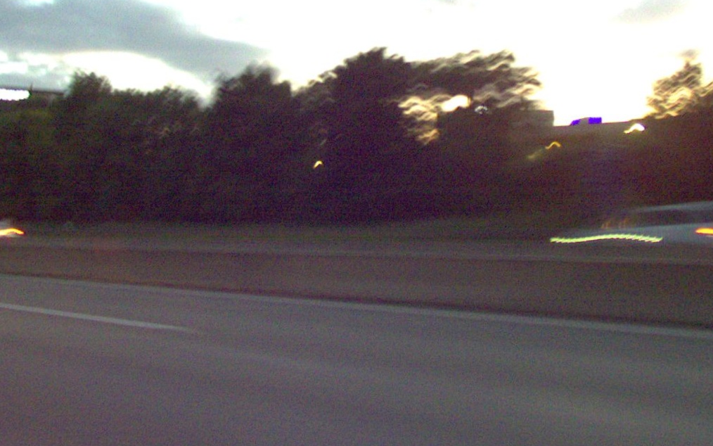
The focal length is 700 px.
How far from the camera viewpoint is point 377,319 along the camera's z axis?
10.4 m

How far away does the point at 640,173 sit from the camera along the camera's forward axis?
38470 mm

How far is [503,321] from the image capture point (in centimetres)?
1019

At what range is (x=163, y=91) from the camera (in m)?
63.1

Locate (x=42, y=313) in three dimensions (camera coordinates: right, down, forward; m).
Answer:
(-5.33, 1.49, 11.49)

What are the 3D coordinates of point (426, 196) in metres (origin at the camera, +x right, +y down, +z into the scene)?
(4.02, -1.53, 41.74)

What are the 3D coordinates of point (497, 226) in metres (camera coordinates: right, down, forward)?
(6.92, 0.13, 35.61)

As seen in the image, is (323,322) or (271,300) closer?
(323,322)

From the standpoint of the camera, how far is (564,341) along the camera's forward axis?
332 inches

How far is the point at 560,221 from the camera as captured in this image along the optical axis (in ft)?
114

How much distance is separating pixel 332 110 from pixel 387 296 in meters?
31.2

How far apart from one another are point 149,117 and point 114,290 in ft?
155

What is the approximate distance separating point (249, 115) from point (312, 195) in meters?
8.95

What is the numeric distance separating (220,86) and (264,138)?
5849 millimetres

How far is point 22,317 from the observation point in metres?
11.0

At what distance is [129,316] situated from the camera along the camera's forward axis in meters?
11.0

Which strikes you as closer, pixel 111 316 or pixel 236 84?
pixel 111 316

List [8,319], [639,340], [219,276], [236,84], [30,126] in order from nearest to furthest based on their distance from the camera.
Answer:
[639,340], [8,319], [219,276], [236,84], [30,126]

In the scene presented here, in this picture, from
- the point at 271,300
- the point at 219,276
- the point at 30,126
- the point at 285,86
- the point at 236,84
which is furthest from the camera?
the point at 30,126

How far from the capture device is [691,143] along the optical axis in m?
35.2

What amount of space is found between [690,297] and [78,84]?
217 ft

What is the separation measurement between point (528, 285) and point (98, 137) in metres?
55.9

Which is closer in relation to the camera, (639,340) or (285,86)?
(639,340)
